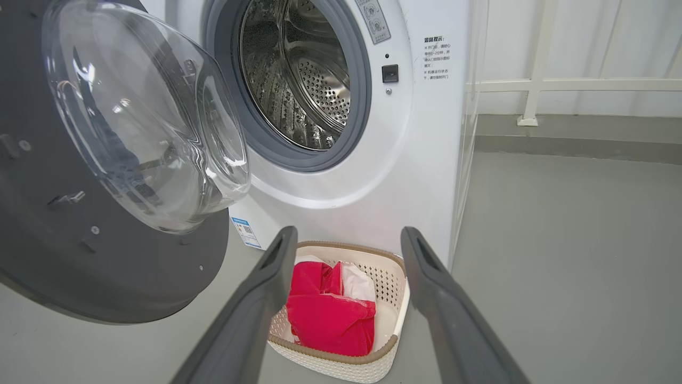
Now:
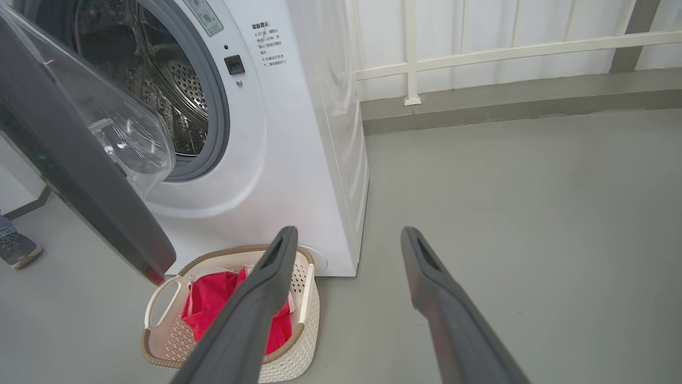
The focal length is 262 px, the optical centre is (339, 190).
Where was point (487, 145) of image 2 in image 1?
[614, 187]
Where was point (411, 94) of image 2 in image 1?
[528, 114]
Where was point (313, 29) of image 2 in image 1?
[475, 45]
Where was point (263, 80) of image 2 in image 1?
[417, 91]
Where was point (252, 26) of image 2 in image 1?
[425, 40]
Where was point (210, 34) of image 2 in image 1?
[375, 42]
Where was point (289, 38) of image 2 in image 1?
[460, 54]
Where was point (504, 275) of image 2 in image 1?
[623, 343]
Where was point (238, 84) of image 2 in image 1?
[388, 92]
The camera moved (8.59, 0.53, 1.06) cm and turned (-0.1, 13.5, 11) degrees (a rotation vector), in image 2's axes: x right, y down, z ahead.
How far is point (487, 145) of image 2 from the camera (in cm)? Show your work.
In image 1: (614, 187)
Lens distortion: too large to triangulate
Depth ≈ 83.5 cm
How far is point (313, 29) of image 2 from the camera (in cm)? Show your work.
In image 1: (475, 45)
Lens distortion: small
Without the rotation = (475, 45) rotated by (0.1, -13.5, -11) degrees = (377, 39)
Disparity in x = 377 - 313 = 64 px
Pixels from centre = 377 - 339 = 38 px
Depth = (focal length · move right - pixels from centre · move ahead) / disparity = (262 · 8.59 - 38 · 1.06) / 64 = (2250.58 - 40.28) / 64 = 2210.3 / 64 = 34.5 cm
